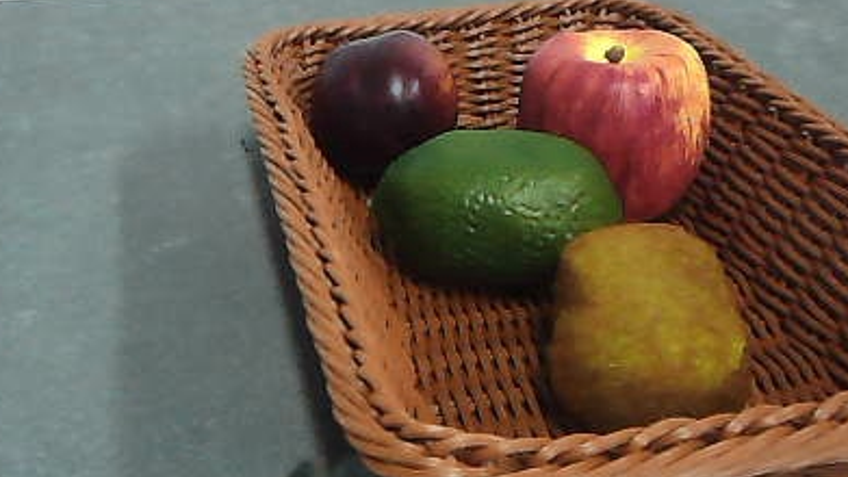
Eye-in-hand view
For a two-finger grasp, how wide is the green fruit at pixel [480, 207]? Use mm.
53 mm
